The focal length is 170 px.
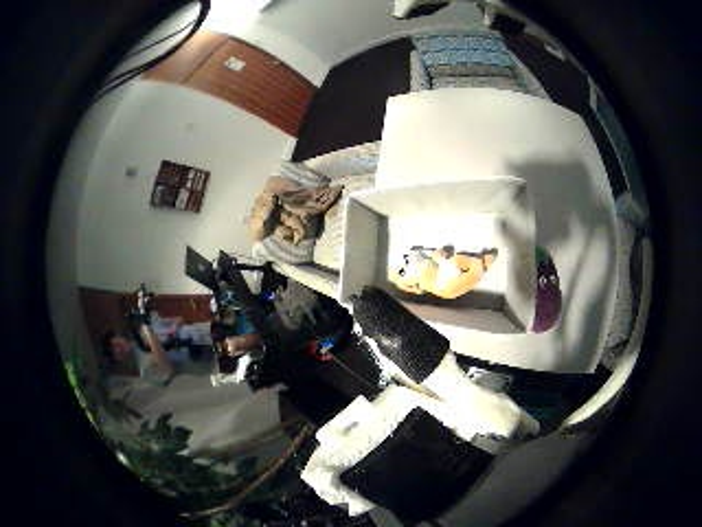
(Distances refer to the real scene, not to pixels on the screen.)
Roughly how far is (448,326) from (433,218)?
0.862 feet

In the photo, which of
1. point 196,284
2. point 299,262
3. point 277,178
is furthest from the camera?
point 196,284

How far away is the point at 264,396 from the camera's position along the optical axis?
1546mm

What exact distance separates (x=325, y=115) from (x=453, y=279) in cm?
281.3

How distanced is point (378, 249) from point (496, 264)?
0.956ft

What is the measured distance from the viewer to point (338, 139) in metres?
1.723

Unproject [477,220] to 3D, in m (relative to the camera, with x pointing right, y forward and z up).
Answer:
(0.291, 0.309, 0.088)

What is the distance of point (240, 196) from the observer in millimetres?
1974

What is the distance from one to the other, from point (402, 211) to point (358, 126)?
1.835 metres

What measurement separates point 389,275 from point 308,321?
3.183ft

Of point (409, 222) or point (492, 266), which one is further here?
point (409, 222)

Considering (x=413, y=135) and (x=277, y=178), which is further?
(x=277, y=178)

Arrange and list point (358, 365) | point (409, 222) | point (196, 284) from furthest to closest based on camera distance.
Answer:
point (196, 284) → point (358, 365) → point (409, 222)

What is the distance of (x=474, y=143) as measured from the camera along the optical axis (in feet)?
1.021

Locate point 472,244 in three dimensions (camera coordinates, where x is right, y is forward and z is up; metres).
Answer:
(0.276, 0.313, 0.033)

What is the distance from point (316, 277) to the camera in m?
0.839

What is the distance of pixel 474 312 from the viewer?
263mm

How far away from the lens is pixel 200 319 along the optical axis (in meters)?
1.653

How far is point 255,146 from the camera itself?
191.1 centimetres

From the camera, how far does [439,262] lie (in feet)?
0.989

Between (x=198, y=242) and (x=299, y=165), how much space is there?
5.979ft

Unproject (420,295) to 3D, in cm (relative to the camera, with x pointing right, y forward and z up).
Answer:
(17.2, 37.2, -8.5)
